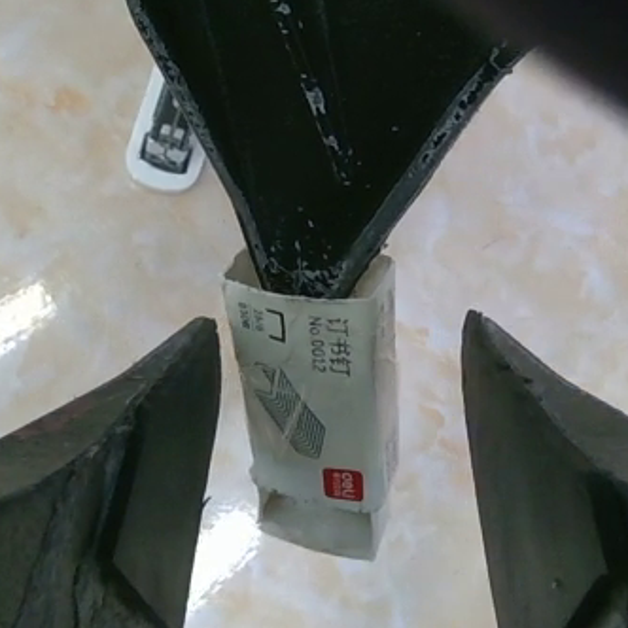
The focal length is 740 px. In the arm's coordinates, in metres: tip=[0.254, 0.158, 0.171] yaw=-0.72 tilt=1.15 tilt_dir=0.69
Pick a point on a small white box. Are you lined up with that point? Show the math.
Small white box: at (316, 358)
Spot straight below the gripper: (342, 333)
Gap right in the image ≈ -0.007 m
Gap up in the image ≈ -0.005 m
Image right, in the arm's axes = (cos(yaw), sin(yaw)) = (cos(-0.72), sin(-0.72)) = (0.752, -0.659)
Image up, in the arm's axes = (-sin(yaw), cos(yaw)) = (0.659, 0.752)
Move = gap right × image right + gap up × image up = -0.007 × (0.752, -0.659) + (-0.005) × (0.659, 0.752) = (-0.009, 0.001) m
New position = tip + move = (0.254, 0.158) + (-0.009, 0.001) = (0.245, 0.159) m
Length of the move = √((-0.009)² + 0.001²) = 0.009 m
Lined up (within 0.02 m)? 0.009 < 0.02, so yes
